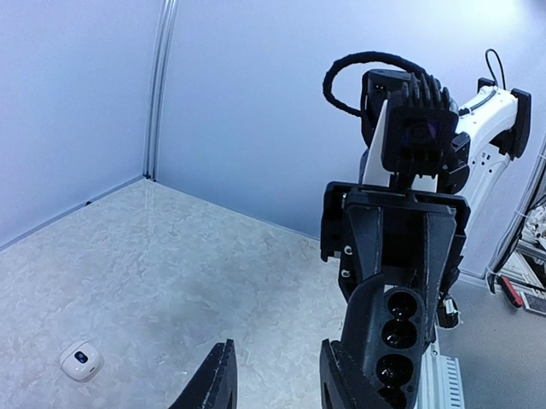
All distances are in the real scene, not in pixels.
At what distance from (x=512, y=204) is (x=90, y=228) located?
0.974 metres

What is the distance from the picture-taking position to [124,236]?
557 millimetres

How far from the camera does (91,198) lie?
2.202 feet

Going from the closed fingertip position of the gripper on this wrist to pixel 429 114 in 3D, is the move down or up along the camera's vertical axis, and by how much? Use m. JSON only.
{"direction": "up", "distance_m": 0.098}

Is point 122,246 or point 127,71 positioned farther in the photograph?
point 127,71

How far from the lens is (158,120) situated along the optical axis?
81.3 cm

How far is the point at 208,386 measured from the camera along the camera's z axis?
6.7 cm

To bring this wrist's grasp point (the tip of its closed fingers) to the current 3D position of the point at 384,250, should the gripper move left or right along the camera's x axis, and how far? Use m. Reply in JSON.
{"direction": "right", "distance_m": 0.066}

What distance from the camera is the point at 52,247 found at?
0.461 metres

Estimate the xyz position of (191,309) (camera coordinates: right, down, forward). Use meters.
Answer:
(-0.127, 0.161, 0.434)

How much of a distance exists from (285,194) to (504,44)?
26.29 inches

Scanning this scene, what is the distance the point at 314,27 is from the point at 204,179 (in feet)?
1.640

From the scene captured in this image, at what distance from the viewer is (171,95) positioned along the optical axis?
77.7 cm

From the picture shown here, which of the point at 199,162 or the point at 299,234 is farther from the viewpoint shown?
the point at 199,162

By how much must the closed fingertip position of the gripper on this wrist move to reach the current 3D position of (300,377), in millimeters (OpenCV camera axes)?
(35, 182, 265)

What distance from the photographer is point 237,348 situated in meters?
0.388

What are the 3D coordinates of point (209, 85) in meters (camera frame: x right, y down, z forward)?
(-0.169, -0.312, 0.734)

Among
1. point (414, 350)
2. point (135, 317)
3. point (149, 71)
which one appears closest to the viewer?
point (414, 350)

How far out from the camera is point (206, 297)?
18.27 inches

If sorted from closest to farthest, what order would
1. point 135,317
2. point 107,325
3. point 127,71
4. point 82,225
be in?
point 107,325
point 135,317
point 82,225
point 127,71

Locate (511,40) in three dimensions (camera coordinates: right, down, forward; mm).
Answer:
(536, -372, 458)

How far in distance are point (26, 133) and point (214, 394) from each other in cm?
62.4

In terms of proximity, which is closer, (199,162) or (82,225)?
(82,225)

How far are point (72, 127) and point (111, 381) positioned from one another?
0.527 metres

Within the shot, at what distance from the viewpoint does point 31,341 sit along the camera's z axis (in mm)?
287

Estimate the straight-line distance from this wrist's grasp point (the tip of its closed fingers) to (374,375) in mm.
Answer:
39

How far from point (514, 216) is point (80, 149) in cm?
106.4
